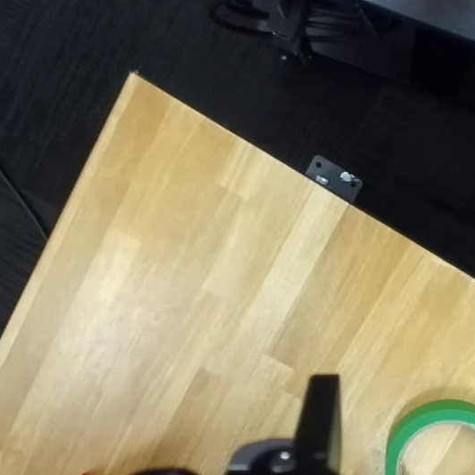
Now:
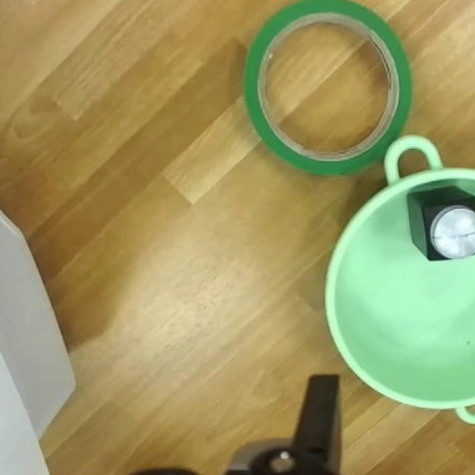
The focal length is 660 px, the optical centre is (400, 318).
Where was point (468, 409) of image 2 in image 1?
out of view
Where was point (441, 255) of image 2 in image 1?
out of view
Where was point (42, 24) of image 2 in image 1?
out of view
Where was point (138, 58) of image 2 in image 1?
out of view
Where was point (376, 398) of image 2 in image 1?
out of view
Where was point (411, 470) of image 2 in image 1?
out of view
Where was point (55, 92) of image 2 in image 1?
out of view
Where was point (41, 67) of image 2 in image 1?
out of view
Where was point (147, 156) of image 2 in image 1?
out of view
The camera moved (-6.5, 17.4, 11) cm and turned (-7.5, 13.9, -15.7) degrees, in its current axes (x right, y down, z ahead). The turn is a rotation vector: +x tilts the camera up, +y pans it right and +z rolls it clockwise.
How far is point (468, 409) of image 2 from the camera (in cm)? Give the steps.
Same point in image 1: out of view, so can't triangulate
Estimated depth: about 46.3 cm
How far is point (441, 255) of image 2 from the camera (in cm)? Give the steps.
Same point in image 1: out of view, so can't triangulate
Estimated depth: about 39.5 cm
